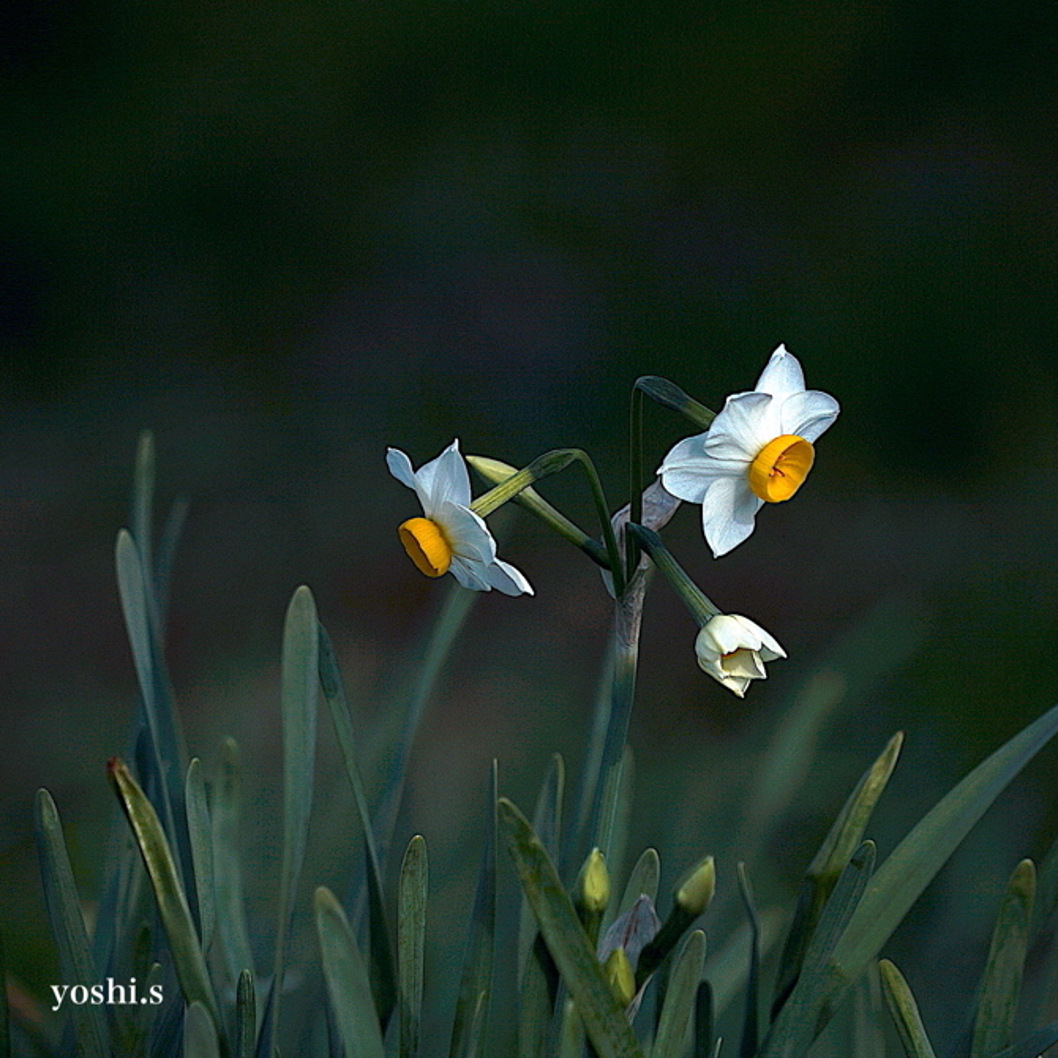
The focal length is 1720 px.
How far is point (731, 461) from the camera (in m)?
0.29
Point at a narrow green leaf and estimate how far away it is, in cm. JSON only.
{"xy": [368, 842], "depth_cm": 32.0}
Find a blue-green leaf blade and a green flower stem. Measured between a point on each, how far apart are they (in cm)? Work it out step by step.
Blue-green leaf blade: pixel (952, 828), depth: about 30.0 cm
Green flower stem: pixel (615, 724), depth: about 29.3 cm
Offset in the image plane: about 6.1 cm
Depth offset = 30.0 - 29.3 = 0.7 cm
Distance = sqrt(offset in the image plane^2 + depth offset^2) = sqrt(6.1^2 + 0.7^2) = 6.1 cm
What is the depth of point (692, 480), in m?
0.29
